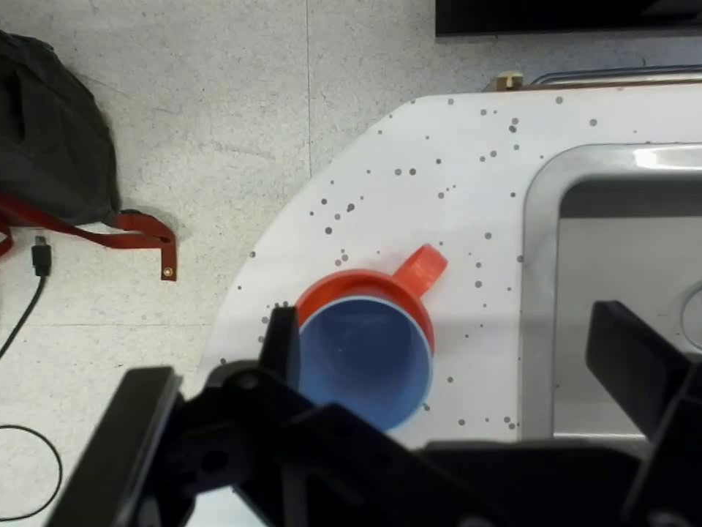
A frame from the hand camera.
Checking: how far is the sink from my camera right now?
The depth is 289 mm.
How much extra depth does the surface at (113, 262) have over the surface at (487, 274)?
Looks like 583 mm.
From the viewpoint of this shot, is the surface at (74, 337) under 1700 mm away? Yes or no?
yes
